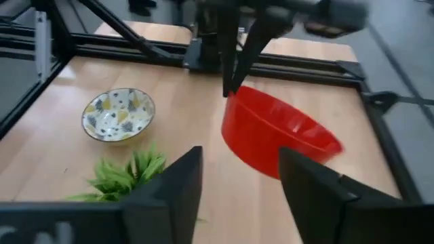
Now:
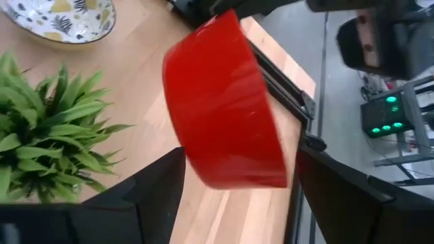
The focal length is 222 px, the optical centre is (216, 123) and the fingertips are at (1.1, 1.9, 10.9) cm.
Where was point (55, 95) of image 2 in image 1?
[136, 168]
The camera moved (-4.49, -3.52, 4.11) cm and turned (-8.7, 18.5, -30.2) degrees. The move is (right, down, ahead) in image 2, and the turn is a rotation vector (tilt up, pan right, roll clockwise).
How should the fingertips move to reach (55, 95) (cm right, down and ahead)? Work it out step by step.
Same point in image 1: (136, 168)
Lens distortion: small
Without the rotation = (136, 168) rotated by (8.7, -18.5, 30.2) degrees = (39, 64)
Shift in y = 64 - 95 = -31 px
Pixels from centre = 64 - 123 = -59 px
Depth = (focal length * move down - pixels from centre * move ahead) / shift = (222 * (-3.52) - (-59) * 4.11) / (-31) = (-781.44 - (-242.49)) / (-31) = -538.95 / (-31) = 17.4 cm
Right of the camera ≈ -12.8 cm
Down from the camera ≈ -2.2 cm
Offset = (right, down, depth) - fingertips = (-12.8, -2.2, 17.4) - (1.1, 1.9, 10.9) = (-13.9, -4.1, 6.5) cm
If I closed now, would that point be between the fingertips? no
